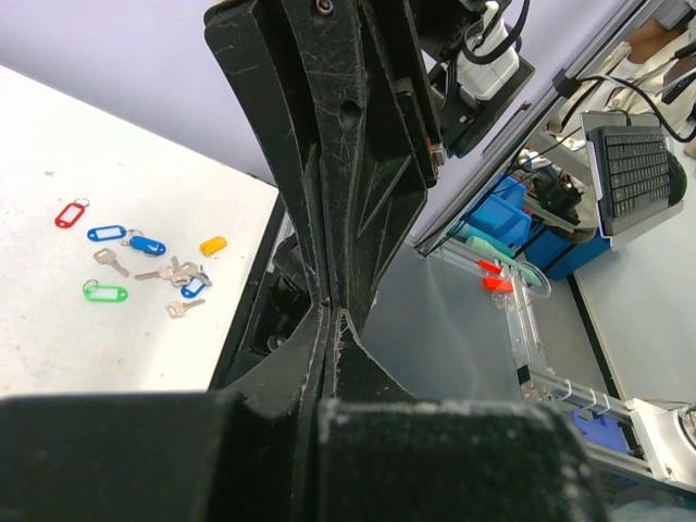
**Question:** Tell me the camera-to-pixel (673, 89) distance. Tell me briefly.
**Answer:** Approximately 47.3 centimeters.

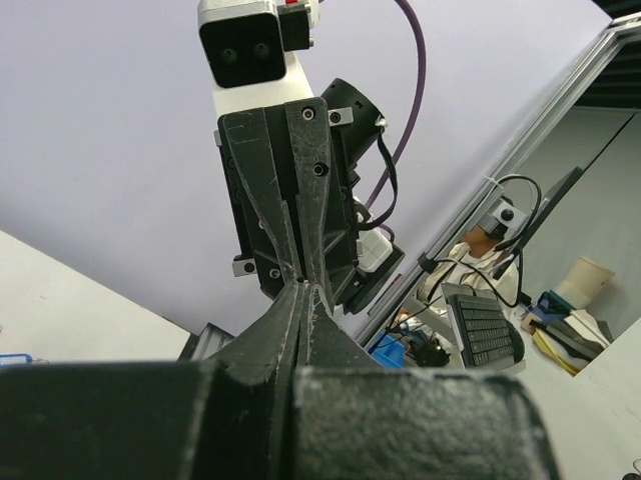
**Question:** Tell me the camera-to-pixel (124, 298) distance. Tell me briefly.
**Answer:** Approximately 77.9 centimeters.

